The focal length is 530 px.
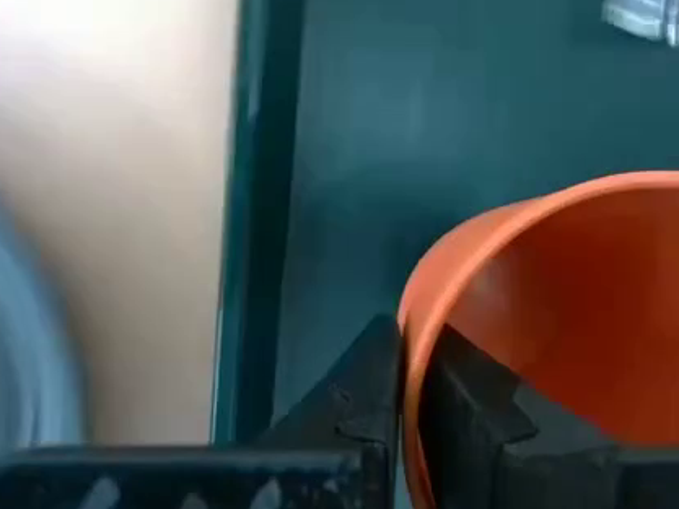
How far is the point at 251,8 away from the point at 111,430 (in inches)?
7.64

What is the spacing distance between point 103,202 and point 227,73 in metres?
0.078

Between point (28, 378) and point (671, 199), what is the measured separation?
0.250 m

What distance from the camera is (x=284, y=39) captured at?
0.210 meters

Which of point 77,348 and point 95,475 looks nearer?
point 95,475

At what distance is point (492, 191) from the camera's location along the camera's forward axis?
228mm

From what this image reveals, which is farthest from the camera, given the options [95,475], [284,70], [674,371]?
[284,70]

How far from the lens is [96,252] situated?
23.5 centimetres

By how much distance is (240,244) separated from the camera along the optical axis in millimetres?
220

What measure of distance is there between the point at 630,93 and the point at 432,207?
10.1 cm

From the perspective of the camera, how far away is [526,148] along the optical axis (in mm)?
226

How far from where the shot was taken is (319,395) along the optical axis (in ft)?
0.229

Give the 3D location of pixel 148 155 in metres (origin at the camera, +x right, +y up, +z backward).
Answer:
(-0.083, 0.044, -0.232)

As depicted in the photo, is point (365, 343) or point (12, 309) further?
point (12, 309)

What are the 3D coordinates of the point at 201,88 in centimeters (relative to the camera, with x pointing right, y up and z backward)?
(-6.0, 7.3, -23.1)

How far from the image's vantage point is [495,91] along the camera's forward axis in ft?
0.730

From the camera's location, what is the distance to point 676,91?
224 millimetres

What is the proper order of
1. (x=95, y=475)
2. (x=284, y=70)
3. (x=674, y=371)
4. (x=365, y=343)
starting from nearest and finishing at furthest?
(x=95, y=475) < (x=365, y=343) < (x=674, y=371) < (x=284, y=70)

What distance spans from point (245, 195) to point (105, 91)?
0.079 m

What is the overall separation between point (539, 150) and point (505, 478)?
0.650ft

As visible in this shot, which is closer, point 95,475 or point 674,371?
point 95,475

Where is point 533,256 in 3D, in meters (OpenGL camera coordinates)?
(0.055, 0.000, -0.147)

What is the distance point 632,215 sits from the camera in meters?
0.115
